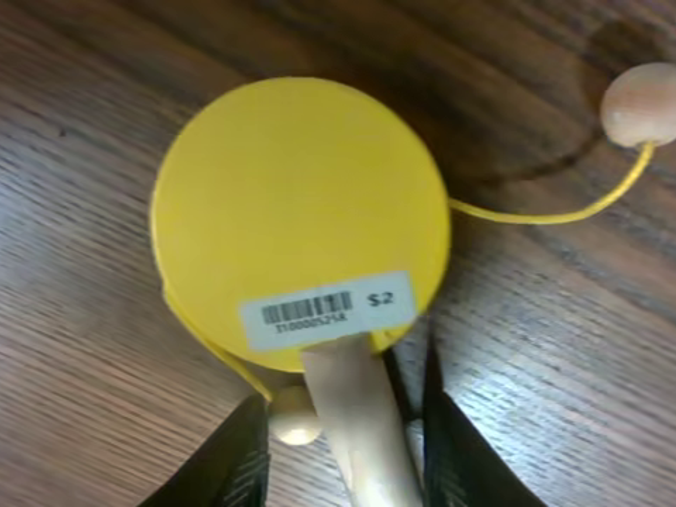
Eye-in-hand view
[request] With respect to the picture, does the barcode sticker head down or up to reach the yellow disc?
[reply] up
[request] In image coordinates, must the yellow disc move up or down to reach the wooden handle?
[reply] down
